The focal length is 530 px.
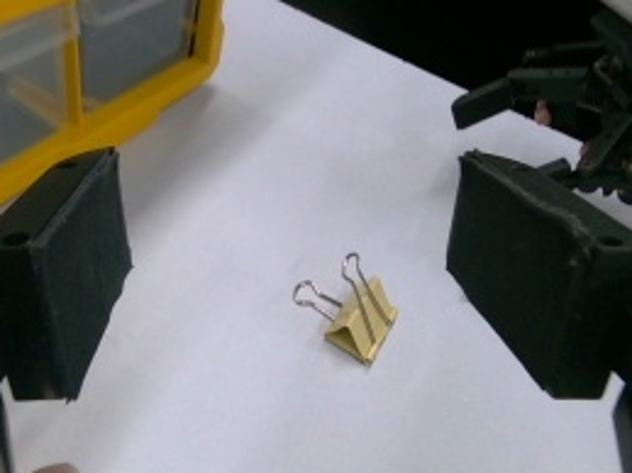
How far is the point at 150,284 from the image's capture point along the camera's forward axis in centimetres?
28.2

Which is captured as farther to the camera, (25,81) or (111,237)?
(25,81)

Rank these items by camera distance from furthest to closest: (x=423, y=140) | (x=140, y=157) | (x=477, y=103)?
(x=423, y=140), (x=477, y=103), (x=140, y=157)

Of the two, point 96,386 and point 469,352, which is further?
point 469,352

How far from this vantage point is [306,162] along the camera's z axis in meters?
0.387

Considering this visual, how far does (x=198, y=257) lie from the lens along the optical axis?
0.304 m

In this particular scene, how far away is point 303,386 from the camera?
0.269 m

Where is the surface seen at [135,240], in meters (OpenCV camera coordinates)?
(-0.105, 0.002, 0.298)

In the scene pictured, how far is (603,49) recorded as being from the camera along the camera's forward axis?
36.6 centimetres

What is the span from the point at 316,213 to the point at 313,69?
0.593 feet

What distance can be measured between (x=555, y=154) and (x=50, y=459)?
1.494 feet

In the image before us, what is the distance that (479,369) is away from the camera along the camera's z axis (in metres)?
0.309

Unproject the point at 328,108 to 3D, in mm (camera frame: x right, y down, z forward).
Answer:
(9, -106, 441)

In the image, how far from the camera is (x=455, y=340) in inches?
12.53

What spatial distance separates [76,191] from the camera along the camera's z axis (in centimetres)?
8.8

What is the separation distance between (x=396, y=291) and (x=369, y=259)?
26 mm

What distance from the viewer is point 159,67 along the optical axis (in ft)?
1.200

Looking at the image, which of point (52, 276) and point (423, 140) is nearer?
point (52, 276)

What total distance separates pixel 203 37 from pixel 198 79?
0.030m

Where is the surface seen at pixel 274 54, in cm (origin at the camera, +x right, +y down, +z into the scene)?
(-3.9, -16.4, 47.5)

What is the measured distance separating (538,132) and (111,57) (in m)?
0.380

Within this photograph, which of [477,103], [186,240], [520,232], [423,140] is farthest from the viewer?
[423,140]

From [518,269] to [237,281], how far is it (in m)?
0.220
